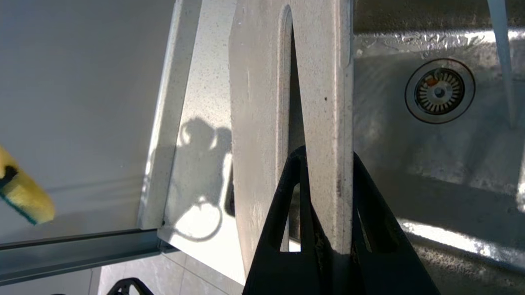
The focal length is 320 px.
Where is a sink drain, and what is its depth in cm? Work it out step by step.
Location: (441, 85)
Edges: (428, 62), (451, 120)
Apparent span = √((451 − 428)² + (120 − 62)²) = 62 px
Physical span ≈ 11.4 cm
Depth = focal length × physical span ÷ apparent span = 320 × 11.4 ÷ 62 = 58.8 cm
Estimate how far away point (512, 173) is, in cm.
49.5
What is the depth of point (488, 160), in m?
0.515
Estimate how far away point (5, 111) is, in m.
0.454
